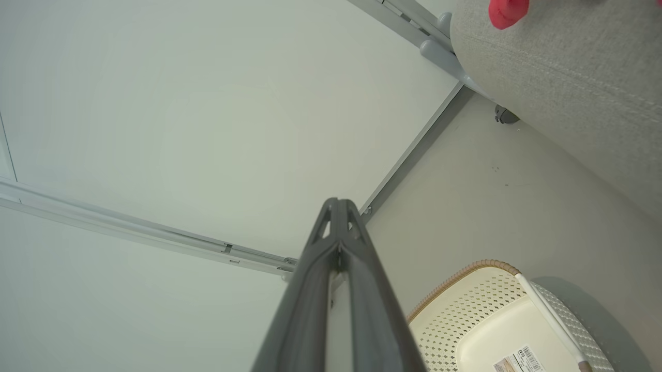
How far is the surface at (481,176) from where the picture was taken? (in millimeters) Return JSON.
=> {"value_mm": 635}
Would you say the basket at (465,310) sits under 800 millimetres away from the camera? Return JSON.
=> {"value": true}
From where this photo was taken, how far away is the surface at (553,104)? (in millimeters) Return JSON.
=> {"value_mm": 230}
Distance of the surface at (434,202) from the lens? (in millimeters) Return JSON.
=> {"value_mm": 755}
